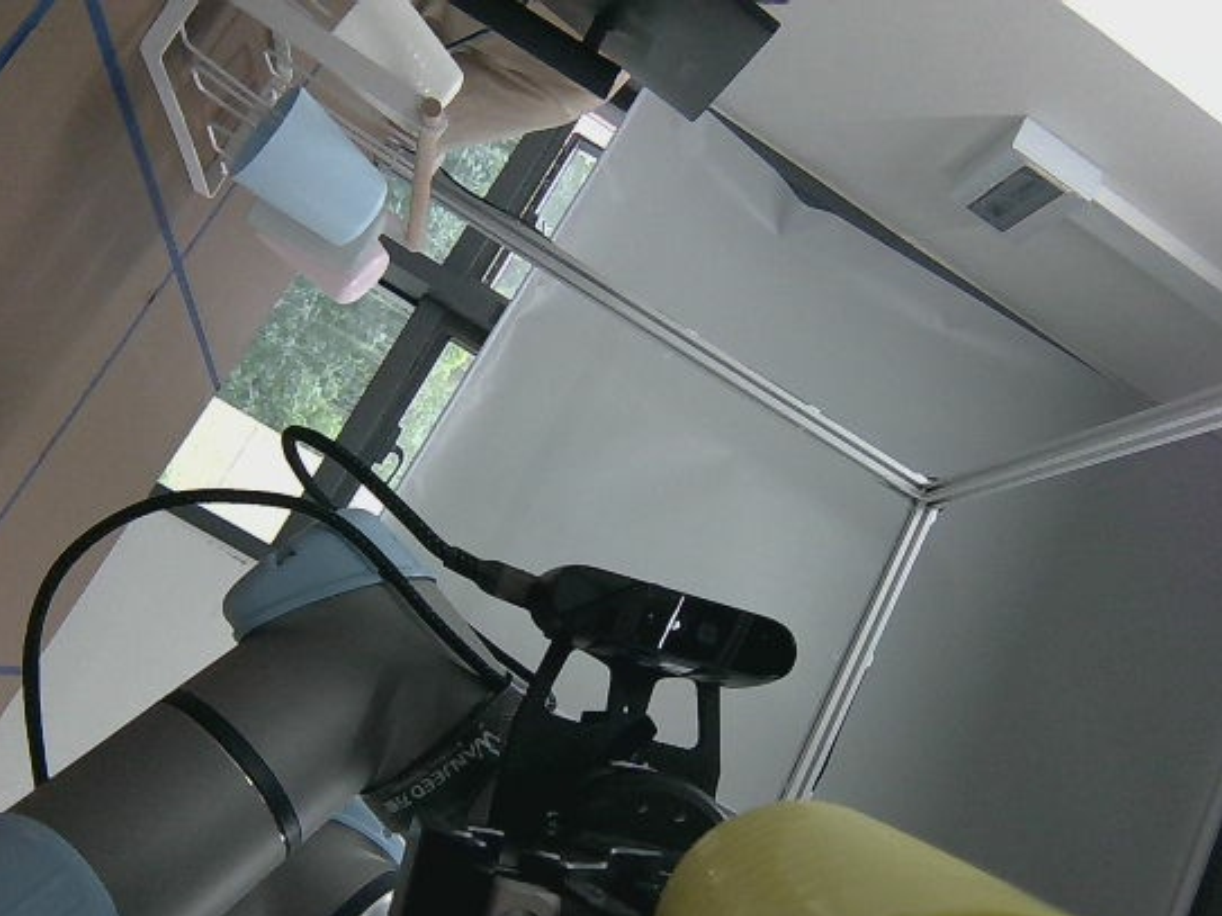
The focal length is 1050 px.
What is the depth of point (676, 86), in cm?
125.4
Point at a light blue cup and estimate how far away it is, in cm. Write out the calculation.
Position in the image: (302, 163)
Endpoints: (279, 210), (349, 140)
Apparent size = √((349 - 279)² + (210 - 140)²) = 99 px
Physical size ≈ 6.5 cm
Depth = focal length × physical size / apparent size = 1050 × 6.5 / 99 = 68.9 cm
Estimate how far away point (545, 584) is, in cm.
35.2
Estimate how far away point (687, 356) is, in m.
1.451
